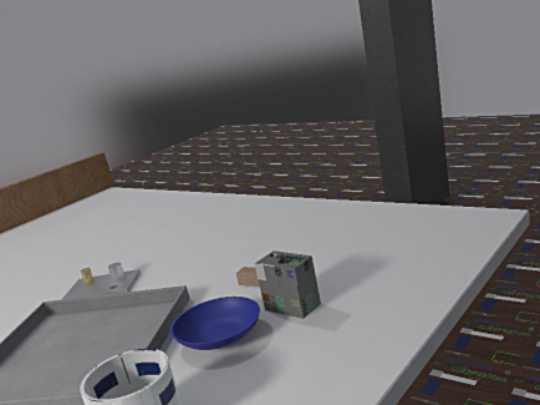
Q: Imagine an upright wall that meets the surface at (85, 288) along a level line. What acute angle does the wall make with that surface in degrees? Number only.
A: 88
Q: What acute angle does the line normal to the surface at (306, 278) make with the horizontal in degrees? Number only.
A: 0
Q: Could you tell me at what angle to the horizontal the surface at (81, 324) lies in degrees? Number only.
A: 0
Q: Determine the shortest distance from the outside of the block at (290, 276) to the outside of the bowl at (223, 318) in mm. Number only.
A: 18
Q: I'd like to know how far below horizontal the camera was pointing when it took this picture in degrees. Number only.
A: 18
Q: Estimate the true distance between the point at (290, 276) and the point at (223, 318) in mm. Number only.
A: 129
